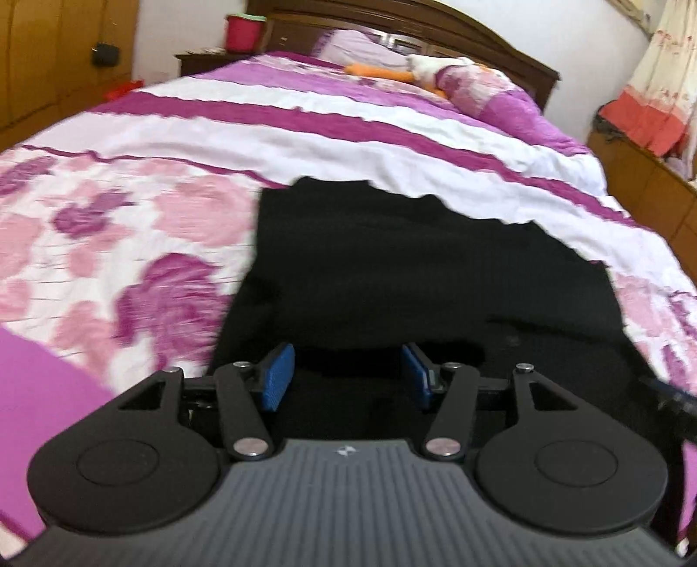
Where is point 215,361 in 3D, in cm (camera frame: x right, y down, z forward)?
(-7.1, 4.7, 16.0)

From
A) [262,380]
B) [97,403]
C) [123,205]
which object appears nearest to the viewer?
[262,380]

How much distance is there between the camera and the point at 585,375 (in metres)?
0.22

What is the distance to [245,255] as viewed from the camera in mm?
245

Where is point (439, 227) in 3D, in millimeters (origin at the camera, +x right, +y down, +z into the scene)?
(98, -51, 339)

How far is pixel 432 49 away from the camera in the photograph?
63.58 inches

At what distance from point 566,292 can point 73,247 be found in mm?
486

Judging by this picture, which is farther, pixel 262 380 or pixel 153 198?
pixel 153 198

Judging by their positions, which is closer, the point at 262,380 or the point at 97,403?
the point at 262,380

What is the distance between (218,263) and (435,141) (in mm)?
547

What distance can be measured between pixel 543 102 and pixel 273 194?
7.578 ft

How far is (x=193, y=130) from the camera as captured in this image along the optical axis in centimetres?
42.9

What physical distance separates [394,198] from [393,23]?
1.89 meters

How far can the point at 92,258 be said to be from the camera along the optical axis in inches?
7.86

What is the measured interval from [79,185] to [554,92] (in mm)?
2570

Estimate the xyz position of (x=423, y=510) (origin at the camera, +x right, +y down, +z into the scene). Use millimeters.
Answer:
(13, 39, 43)

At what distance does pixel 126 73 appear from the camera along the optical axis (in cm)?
166.8

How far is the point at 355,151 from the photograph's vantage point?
423mm

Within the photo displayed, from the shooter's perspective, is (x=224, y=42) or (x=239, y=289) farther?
(x=224, y=42)

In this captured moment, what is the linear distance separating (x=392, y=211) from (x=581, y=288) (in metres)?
0.25

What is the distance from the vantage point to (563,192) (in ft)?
1.90

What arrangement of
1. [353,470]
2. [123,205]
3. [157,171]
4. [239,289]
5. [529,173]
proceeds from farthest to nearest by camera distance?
[529,173]
[157,171]
[123,205]
[239,289]
[353,470]

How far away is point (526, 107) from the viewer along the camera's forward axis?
0.91 metres
